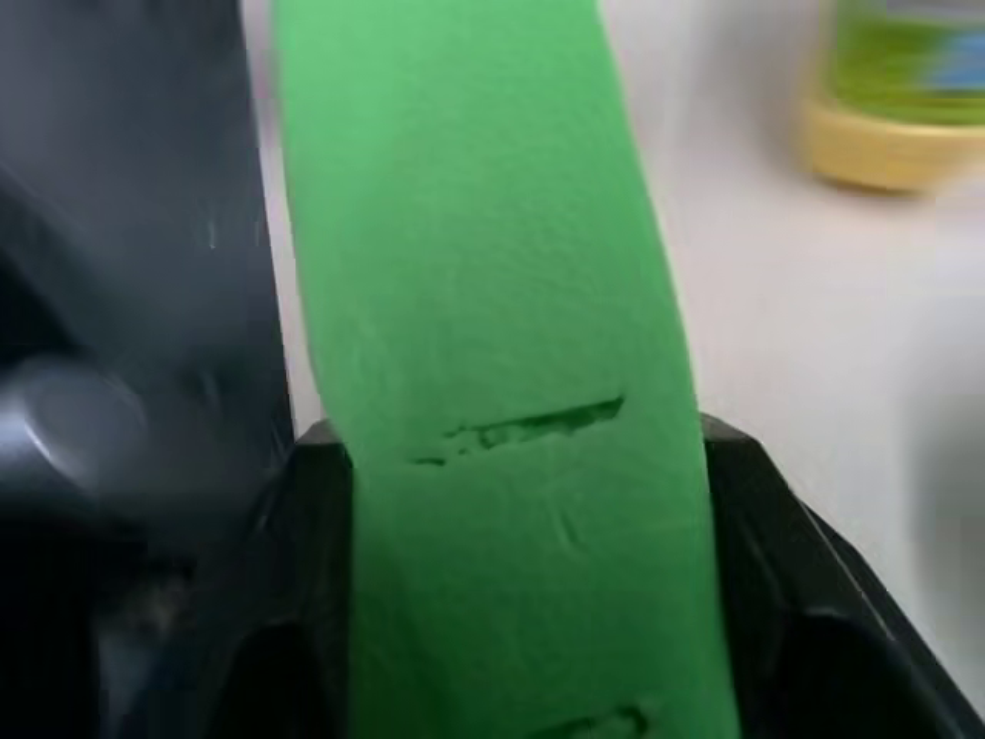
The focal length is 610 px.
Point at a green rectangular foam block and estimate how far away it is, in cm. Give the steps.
Pixel: (493, 385)
Opposite edges: (319, 391), (687, 347)
Size in the image = √((687 − 319)² + (391 − 347)²) = 371 px
Real size ≈ 4.4 cm
Distance from the camera = focal length × real size ÷ size in the image = 610 × 4.4 ÷ 371 = 7.2 cm
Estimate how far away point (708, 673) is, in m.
0.066
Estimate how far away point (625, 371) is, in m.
0.067
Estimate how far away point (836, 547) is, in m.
0.063
